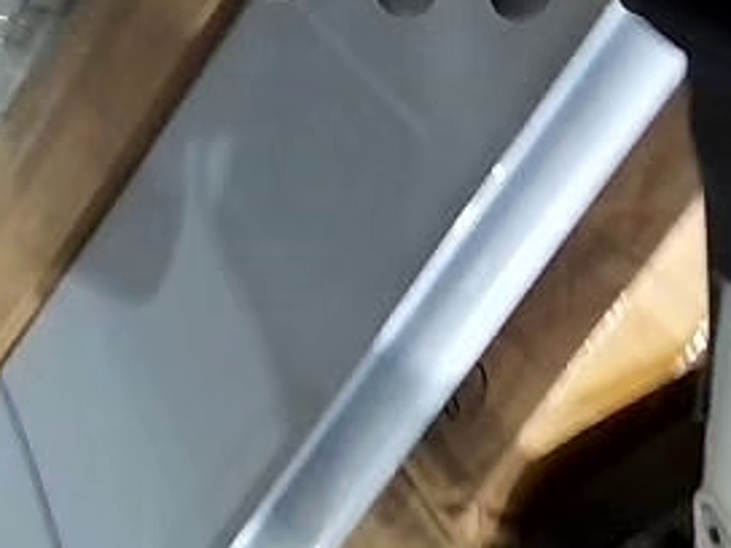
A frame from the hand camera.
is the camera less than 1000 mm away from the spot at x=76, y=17 Yes.
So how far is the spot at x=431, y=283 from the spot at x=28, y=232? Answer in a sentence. The vector from the spot at x=431, y=283 to the spot at x=28, y=232 has a length of 482 mm.
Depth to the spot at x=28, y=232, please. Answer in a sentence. The distance between the lens and the spot at x=28, y=232 is 689 mm.
